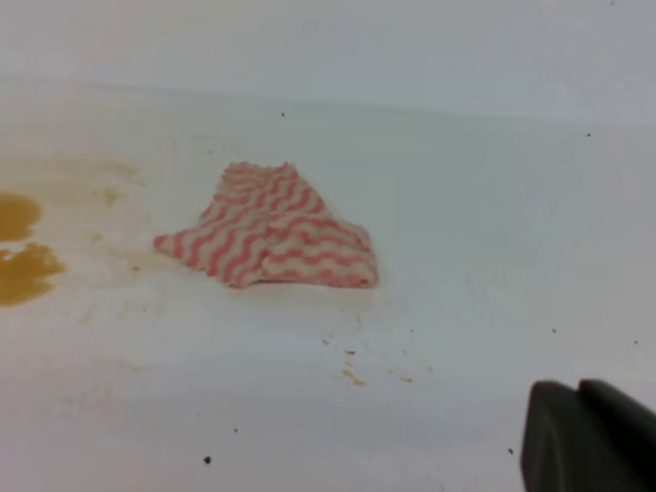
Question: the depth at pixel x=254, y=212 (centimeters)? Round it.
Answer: approximately 46 cm

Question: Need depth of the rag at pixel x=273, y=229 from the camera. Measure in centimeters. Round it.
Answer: approximately 41 cm

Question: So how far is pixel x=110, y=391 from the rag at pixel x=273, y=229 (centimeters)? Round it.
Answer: approximately 15 cm

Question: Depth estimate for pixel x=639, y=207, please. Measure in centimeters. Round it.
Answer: approximately 52 cm

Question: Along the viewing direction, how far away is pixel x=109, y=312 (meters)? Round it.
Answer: approximately 0.37 m

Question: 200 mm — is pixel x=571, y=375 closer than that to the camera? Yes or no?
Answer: no

